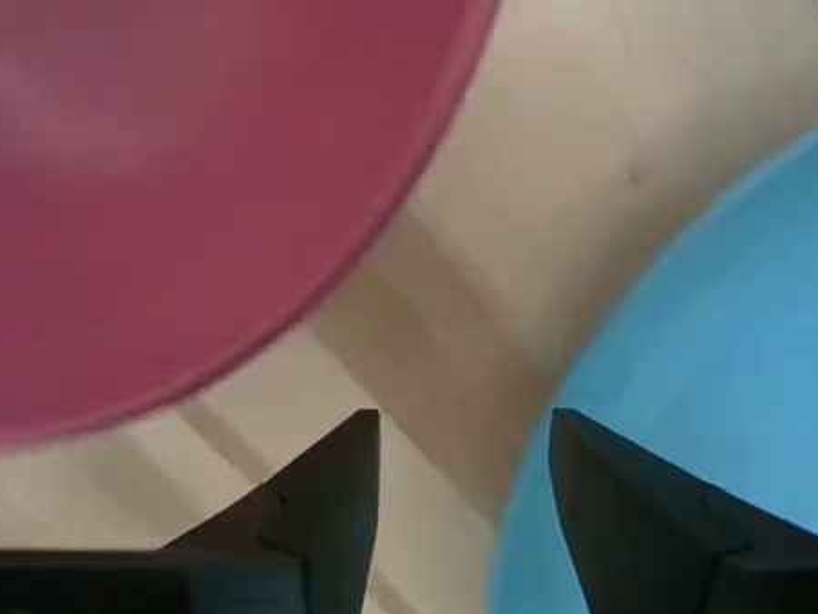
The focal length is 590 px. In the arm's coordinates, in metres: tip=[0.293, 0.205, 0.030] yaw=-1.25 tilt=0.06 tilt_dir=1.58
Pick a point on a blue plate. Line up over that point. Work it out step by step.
Blue plate: pixel (782, 361)
Going straight down, the gripper lands at: (459, 344)
Error right in the picture ≈ 0.080 m
Error up in the picture ≈ -0.002 m
Picture right, in the arm's axes = (cos(yaw), sin(yaw)) = (cos(-1.25), sin(-1.25)) = (0.315, -0.949)
Picture up, in the arm's axes = (-sin(yaw), cos(yaw)) = (0.949, 0.315)
Move = error right × picture right + error up × picture up = 0.080 × (0.315, -0.949) + (-0.002) × (0.949, 0.315) = (0.023, -0.077) m
Target = tip + move = (0.293, 0.205) + (0.023, -0.077) = (0.316, 0.128) m
Length of the move = √(0.023² + (-0.077)²) = 0.080 m
Lined up before the move (within 0.02 m)? 0.080 ≥ 0.02, so no
